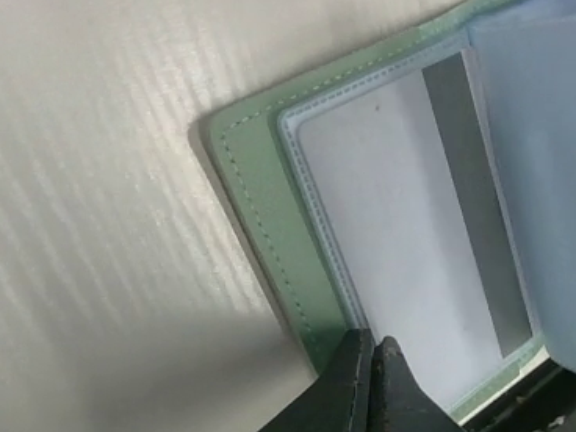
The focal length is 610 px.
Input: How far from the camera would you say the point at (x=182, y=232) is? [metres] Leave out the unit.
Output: 0.131
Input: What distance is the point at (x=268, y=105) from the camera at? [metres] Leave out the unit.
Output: 0.138
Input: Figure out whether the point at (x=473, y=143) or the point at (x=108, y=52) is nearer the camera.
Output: point at (x=108, y=52)
